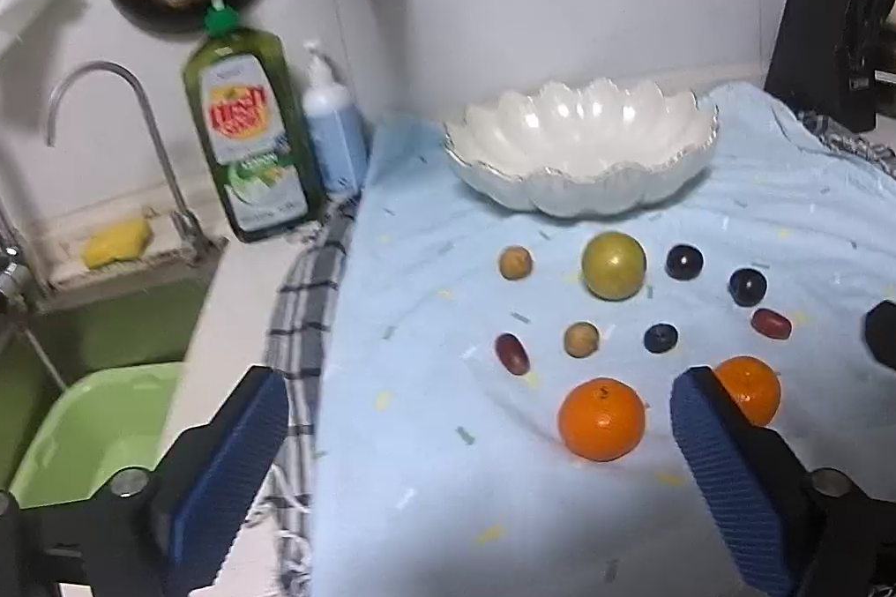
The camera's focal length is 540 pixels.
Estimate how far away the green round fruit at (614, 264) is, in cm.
39.5
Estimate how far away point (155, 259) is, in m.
0.584
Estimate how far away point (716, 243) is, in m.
0.436
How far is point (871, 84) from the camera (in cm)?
57.1
